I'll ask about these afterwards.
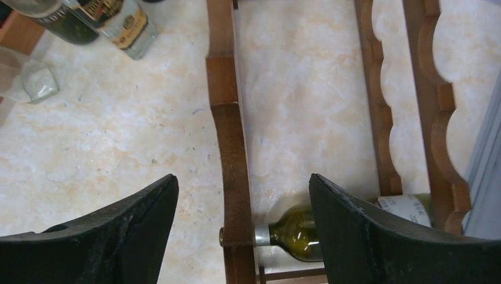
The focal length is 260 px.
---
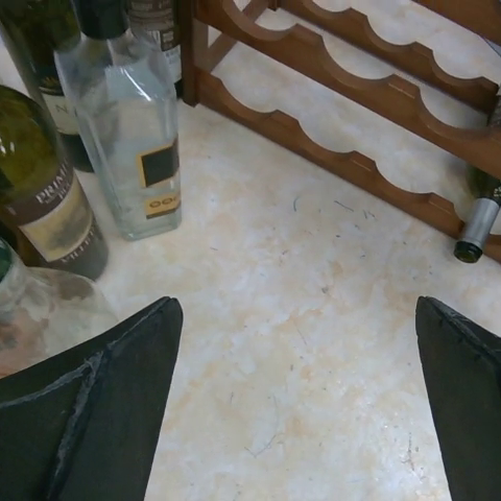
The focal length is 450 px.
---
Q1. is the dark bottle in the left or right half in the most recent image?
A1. left

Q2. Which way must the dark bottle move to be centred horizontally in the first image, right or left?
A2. right

